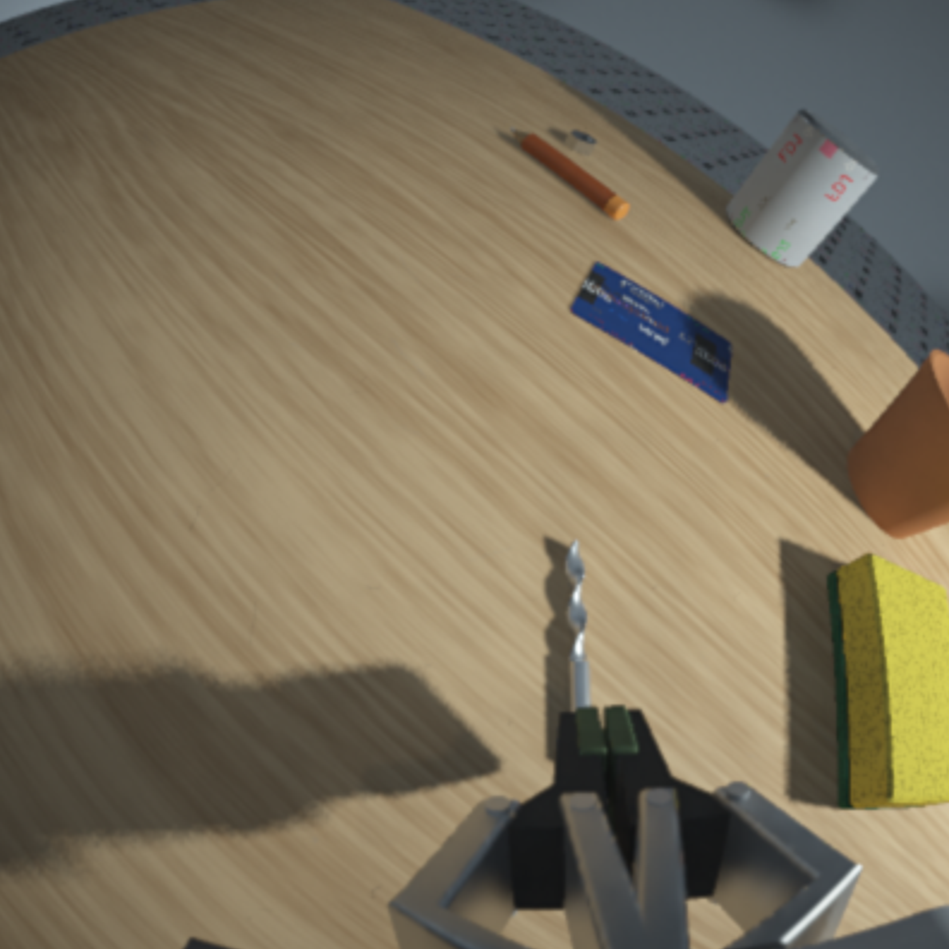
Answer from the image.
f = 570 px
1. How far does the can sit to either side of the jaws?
right 6.5 inches
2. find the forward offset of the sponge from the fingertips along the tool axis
approx. 1.8 inches
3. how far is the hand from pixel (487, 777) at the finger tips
approx. 1.3 inches
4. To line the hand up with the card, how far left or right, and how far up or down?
right 1.6 inches and up 4.9 inches
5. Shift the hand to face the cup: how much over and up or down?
right 6.6 inches and up 2.8 inches
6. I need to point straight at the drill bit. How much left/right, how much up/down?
left 0.2 inches and up 0.7 inches
